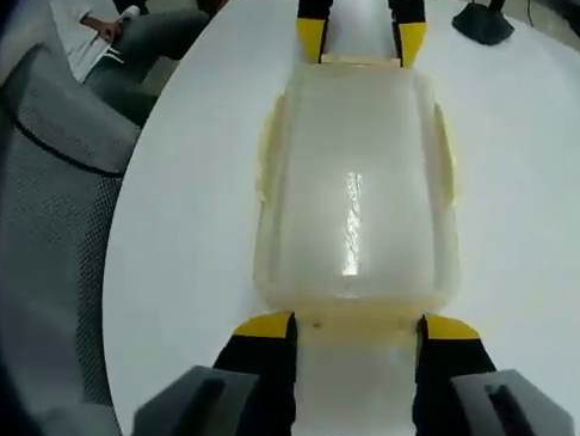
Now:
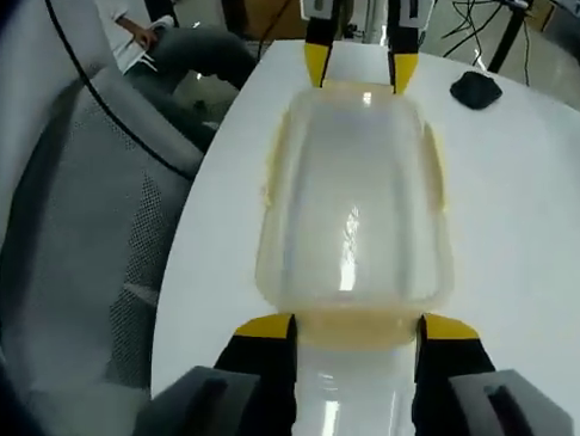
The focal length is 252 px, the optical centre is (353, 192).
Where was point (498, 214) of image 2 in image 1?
[538, 175]
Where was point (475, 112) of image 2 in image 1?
[483, 48]
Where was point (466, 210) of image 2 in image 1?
[498, 172]
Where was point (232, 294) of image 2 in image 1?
[171, 322]
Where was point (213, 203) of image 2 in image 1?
[143, 195]
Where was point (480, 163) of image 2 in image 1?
[505, 107]
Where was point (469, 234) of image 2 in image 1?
[507, 207]
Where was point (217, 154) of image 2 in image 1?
[152, 130]
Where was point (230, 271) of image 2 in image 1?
[166, 290]
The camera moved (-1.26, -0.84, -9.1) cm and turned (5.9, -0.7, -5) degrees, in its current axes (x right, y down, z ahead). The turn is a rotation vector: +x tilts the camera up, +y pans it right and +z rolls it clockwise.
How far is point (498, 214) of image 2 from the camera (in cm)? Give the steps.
Match in image 1: (538, 175)
Lens distortion: too large to triangulate
Depth ≈ 25.7 cm
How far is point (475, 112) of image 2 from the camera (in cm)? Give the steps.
Match in image 1: (483, 48)
Lens distortion: too large to triangulate
Depth ≈ 33.4 cm
